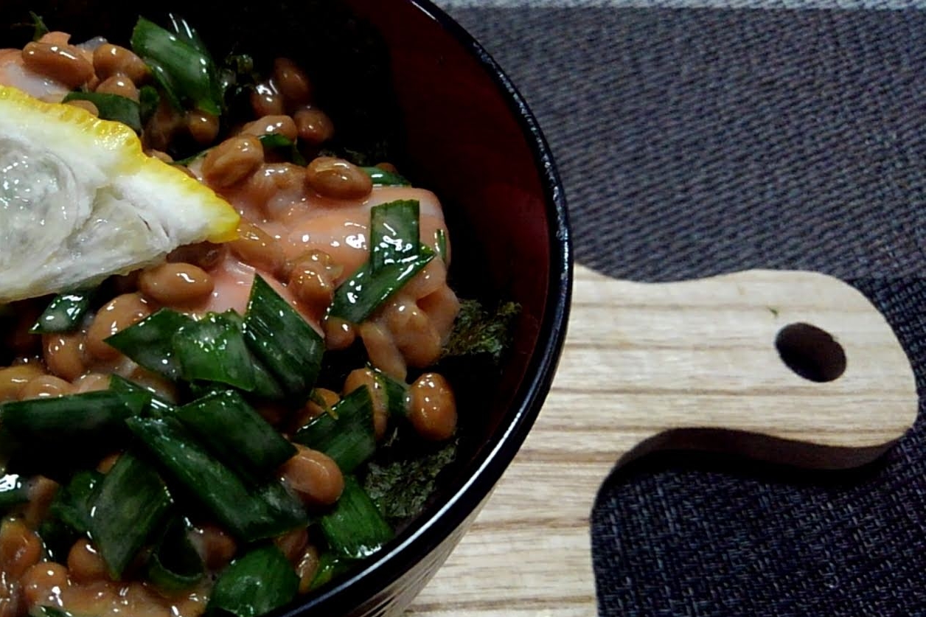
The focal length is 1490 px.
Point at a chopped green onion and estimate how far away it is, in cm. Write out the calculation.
Location: (213, 481)
Edge pixels: (131, 419), (279, 534)
Span in the image = √((279 - 131)² + (534 - 419)²) = 187 px
Real span ≈ 2.2 cm
Depth = focal length × real span / span in the image = 1490 × 2.2 / 187 = 17.5 cm
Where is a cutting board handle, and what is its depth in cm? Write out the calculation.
Location: (735, 367)
Edge pixels: (564, 352), (913, 385)
Span in the image = √((913 - 564)² + (385 - 352)²) = 351 px
Real span ≈ 6.2 cm
Depth = focal length × real span / span in the image = 1490 × 6.2 / 351 = 26.3 cm
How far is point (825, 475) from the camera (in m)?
0.276
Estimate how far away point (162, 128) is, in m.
0.211
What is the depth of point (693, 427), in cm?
25.9
